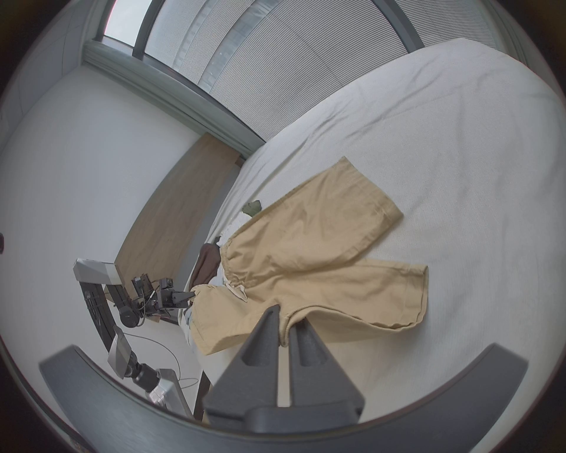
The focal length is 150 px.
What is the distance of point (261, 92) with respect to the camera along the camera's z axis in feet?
3.022

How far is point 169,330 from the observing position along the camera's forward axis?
2.214 ft

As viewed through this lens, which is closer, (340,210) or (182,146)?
(340,210)

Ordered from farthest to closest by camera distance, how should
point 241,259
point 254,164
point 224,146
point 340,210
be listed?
point 224,146, point 254,164, point 241,259, point 340,210

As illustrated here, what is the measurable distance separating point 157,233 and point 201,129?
0.975m

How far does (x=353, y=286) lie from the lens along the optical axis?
202 millimetres

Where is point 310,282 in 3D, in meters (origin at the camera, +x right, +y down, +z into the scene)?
(0.050, 0.097, 0.258)

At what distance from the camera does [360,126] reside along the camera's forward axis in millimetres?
368

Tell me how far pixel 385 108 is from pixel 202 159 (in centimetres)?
126.5

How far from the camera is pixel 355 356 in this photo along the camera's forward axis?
149 mm

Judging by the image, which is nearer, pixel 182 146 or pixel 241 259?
pixel 241 259

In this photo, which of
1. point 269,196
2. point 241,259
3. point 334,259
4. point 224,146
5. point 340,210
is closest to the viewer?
point 334,259

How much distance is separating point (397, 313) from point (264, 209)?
41.1 centimetres

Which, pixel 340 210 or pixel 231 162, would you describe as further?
pixel 231 162

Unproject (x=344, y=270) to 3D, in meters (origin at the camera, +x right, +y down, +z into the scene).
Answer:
(0.096, 0.067, 0.222)

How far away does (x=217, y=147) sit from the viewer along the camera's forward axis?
3.983 feet

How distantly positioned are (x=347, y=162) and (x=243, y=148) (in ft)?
4.009

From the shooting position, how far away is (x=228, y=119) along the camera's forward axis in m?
1.055

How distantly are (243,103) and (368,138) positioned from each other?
118.6cm

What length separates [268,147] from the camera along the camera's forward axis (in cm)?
101.2

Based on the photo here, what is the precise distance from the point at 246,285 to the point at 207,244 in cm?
42.2

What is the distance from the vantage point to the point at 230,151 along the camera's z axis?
1294 millimetres

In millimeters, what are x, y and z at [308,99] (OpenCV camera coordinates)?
(188, -918, 892)
